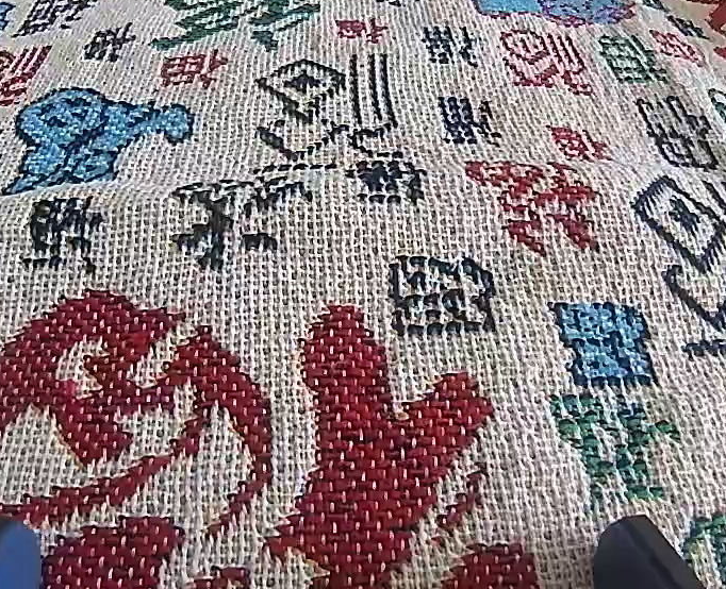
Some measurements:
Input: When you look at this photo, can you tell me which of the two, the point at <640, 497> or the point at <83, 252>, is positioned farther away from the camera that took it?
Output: The point at <83, 252> is further.
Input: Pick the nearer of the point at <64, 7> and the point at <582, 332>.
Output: The point at <582, 332> is in front.
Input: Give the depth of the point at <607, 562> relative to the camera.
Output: 3.9 inches, roughly.
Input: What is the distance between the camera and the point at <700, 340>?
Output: Close to 5.6 inches.
